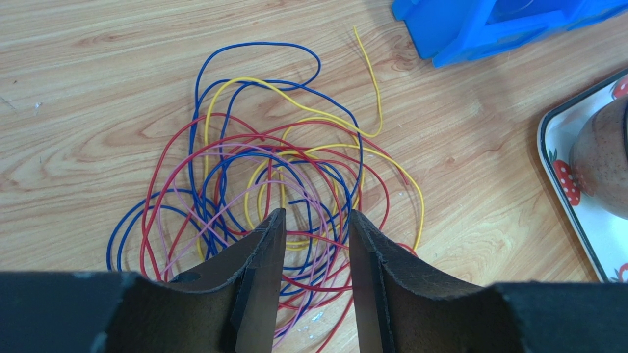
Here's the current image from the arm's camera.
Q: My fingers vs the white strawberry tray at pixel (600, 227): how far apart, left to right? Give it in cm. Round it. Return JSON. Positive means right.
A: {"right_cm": 30}
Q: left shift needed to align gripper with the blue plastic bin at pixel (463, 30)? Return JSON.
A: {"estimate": false}
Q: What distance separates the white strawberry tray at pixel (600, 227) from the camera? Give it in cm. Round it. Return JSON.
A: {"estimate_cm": 33}
